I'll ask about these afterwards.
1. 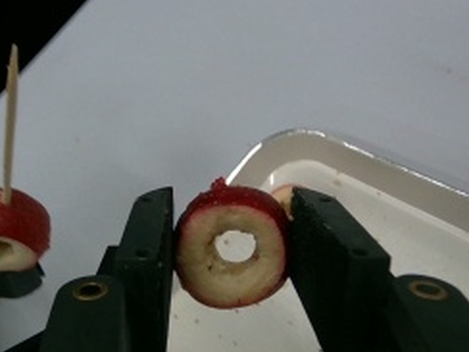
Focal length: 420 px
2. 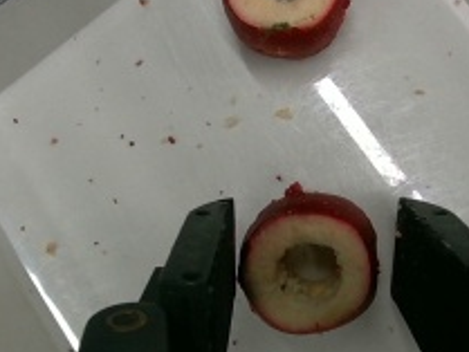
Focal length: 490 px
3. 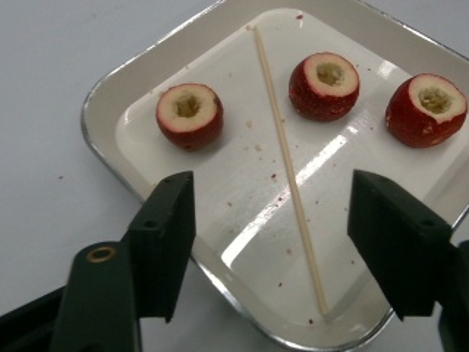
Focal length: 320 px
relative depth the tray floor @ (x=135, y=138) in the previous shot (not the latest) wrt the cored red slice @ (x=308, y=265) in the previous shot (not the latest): 3.0 cm
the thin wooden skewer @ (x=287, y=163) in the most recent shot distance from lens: 14.1 cm
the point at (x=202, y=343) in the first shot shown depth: 20.0 cm
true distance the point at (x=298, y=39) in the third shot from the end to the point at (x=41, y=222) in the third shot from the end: 20.8 cm
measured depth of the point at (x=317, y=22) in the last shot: 18.2 cm
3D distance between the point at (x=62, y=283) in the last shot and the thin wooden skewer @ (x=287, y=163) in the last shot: 10.5 cm
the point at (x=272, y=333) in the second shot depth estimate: 11.6 cm
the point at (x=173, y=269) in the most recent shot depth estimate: 7.3 cm
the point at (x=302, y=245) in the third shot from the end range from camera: 9.5 cm
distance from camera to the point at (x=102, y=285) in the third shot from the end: 6.7 cm
